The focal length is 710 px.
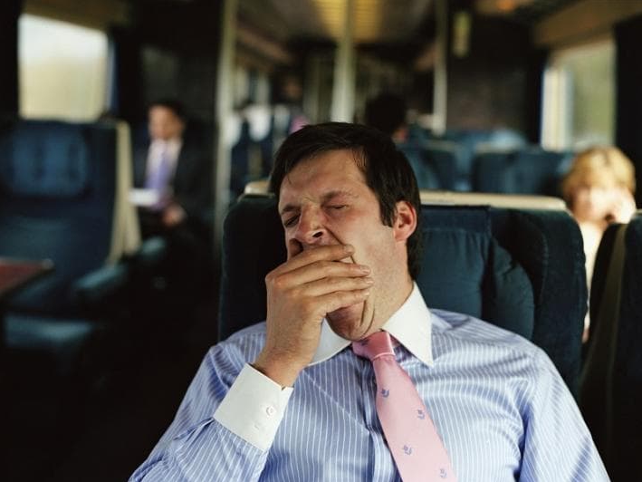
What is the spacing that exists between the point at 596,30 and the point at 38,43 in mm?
3815

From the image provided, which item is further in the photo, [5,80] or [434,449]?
[5,80]

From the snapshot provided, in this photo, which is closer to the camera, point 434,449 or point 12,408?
point 434,449

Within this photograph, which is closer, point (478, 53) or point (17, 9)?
point (17, 9)

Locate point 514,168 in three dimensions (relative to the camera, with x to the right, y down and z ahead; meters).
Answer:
(0.93, -0.35, 3.44)

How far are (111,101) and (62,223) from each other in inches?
122

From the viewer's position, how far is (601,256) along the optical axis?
1.68 m

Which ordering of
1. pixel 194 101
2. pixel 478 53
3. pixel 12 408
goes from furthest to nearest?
pixel 478 53, pixel 194 101, pixel 12 408

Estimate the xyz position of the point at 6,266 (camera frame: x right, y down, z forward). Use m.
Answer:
(-1.05, 0.09, 2.38)

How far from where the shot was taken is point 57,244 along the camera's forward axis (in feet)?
9.90

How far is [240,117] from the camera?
962 cm

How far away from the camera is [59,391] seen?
2697 mm

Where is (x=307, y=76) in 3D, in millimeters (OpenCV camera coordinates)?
(-298, -3607, 15664)

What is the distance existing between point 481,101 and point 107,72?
164 inches

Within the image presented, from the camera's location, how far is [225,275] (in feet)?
4.84

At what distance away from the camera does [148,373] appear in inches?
139

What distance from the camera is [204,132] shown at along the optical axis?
4.93m

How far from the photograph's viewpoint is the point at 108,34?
224 inches

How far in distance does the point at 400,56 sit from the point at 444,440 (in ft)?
49.2

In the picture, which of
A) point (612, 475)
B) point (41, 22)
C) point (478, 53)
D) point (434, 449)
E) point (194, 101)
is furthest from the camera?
point (478, 53)

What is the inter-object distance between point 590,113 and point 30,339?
4.85 m

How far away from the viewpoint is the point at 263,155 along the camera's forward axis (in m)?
10.1

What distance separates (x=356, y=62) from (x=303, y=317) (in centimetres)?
1445
